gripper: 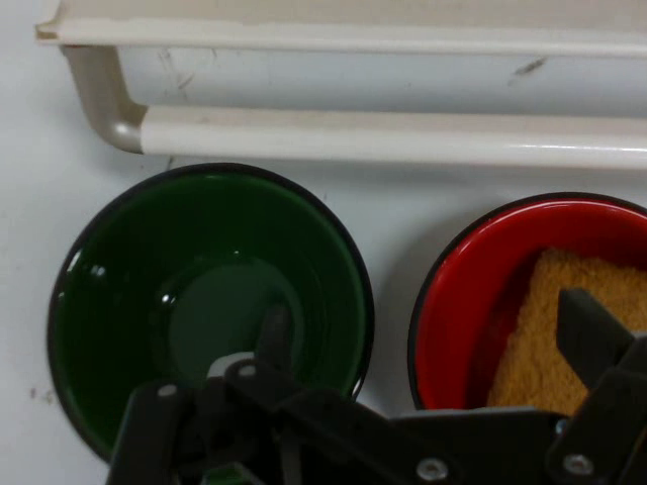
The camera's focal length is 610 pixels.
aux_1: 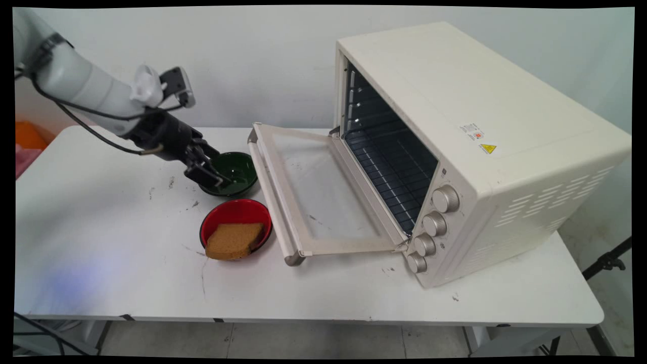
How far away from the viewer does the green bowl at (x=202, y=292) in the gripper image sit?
35.0 cm.

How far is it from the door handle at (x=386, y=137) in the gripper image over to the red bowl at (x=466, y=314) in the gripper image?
13.3 cm.

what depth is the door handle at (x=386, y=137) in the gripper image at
24.8 cm.

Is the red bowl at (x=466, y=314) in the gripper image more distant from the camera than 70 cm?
No.

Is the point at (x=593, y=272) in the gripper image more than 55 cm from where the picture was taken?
No.

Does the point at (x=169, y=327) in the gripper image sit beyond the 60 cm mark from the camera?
No.

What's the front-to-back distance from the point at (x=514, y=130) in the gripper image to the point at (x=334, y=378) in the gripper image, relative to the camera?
6.6 cm.

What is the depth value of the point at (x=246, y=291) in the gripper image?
35.0 cm.

